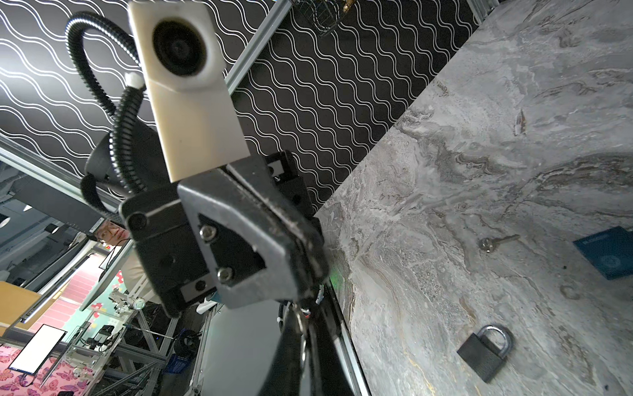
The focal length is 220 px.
Let me know whether the spot at (252, 104) is farther from the camera than 0.3 m. (Y/N)
Answer:
Y.
Determine whether the small silver key seen at (493, 242) is positioned at a distance of less than 0.11 m from the camera. (Y/N)
Answer:
N.
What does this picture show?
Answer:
A robot gripper is beside a grey marble-patterned surface holding a padlock, a key and a dark blue booklet-like item, with a cluttered room in the background.
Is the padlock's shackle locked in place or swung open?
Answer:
The shackle looks closed.
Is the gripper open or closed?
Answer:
It looks closed.
How far does the padlock seen at (483, 355) lie from the point of view of this shot, in m? Leave out the unit.
Answer:
0.231
